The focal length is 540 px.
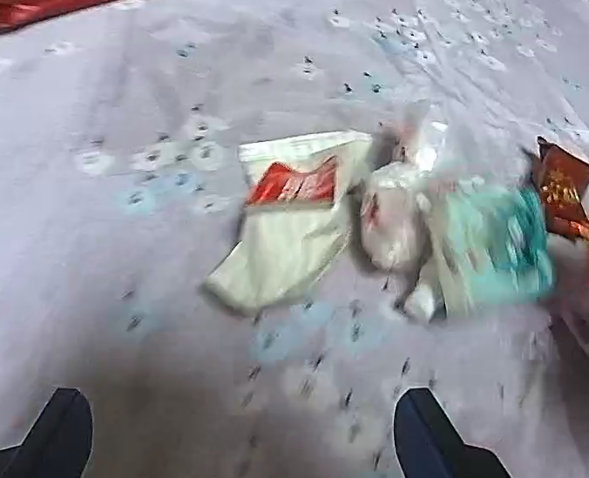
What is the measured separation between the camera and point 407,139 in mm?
282

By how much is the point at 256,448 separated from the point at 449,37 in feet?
1.294

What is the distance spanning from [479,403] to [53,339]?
0.201 m

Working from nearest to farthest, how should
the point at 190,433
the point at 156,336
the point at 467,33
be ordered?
the point at 190,433, the point at 156,336, the point at 467,33

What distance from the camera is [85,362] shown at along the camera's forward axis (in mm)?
218

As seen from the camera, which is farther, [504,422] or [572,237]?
[572,237]

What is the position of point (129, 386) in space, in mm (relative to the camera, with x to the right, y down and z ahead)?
(-70, 63, 216)

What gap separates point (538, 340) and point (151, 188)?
226 millimetres

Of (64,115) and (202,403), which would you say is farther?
(64,115)

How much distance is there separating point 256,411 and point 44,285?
4.59 inches

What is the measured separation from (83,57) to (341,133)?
190 millimetres

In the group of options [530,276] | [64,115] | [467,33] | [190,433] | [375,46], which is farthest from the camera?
[467,33]

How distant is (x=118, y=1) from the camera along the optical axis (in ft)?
1.314

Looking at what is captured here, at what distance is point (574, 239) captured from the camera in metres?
0.313

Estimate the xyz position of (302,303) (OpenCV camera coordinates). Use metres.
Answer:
(0.004, 0.031, 0.257)

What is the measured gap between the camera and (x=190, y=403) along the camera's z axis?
0.217 m

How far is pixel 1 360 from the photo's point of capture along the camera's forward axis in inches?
8.25

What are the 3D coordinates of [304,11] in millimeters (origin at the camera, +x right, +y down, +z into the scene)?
(11, -193, 428)

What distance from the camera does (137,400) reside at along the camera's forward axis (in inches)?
8.38

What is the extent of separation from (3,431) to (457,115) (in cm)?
34.9

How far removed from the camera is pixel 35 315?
226 mm

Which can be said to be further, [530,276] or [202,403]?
[530,276]

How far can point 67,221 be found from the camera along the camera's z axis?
26.0 centimetres
